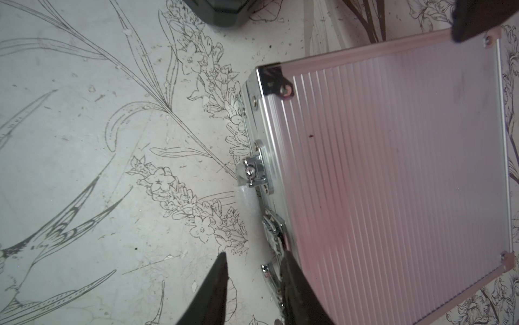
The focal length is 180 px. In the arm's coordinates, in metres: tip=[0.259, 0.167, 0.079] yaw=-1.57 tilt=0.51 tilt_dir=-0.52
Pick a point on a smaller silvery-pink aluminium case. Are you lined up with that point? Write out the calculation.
Smaller silvery-pink aluminium case: pixel (375, 166)
Going straight down, the gripper lands at: (234, 217)
Error right in the image ~ 0.086 m
Error up in the image ~ 0.046 m
Image right, in the arm's axes = (cos(yaw), sin(yaw)) = (cos(-1.57), sin(-1.57)) = (0.001, -1.000)
Image up, in the arm's axes = (-sin(yaw), cos(yaw)) = (1.000, 0.001)
Move = error right * image right + error up * image up = 0.086 * (0.001, -1.000) + 0.046 * (1.000, 0.001) = (0.046, -0.086) m
New position = tip + move = (0.259, 0.167) + (0.046, -0.086) = (0.305, 0.081) m
Distance to move = sqrt(0.046**2 + (-0.086)**2) = 0.098 m
Lined up (within 0.02 m)? 0.098 >= 0.02, so no
